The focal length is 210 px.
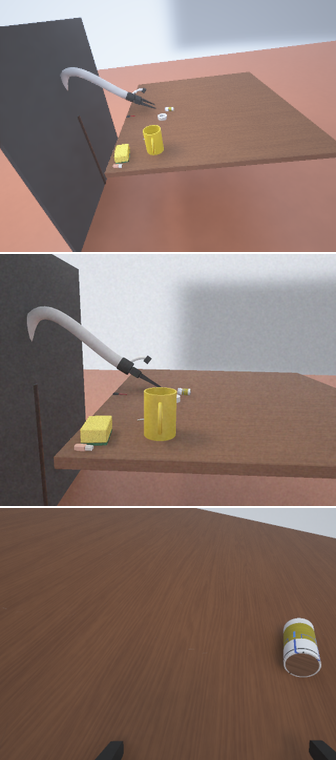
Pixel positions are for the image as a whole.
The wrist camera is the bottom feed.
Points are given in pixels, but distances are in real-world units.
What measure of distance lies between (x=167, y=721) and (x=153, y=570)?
0.685 ft

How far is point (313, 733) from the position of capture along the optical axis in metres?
0.119

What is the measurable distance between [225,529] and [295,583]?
31.1 cm

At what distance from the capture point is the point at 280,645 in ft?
0.595

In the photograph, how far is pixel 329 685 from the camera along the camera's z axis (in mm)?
148

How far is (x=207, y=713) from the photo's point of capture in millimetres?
128

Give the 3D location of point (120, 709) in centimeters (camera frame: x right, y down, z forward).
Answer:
(-2.7, 4.4, 12.9)

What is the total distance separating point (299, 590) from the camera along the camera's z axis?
28.0 centimetres

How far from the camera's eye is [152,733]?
118 millimetres

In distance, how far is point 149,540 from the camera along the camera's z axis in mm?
380

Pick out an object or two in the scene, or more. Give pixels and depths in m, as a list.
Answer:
- battery [300, 649]: 0.142 m

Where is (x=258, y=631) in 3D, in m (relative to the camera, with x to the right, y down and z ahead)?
(0.089, -0.002, 0.195)

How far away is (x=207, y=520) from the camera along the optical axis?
59.5cm

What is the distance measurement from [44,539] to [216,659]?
12.16 inches

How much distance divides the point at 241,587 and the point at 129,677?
7.77 inches
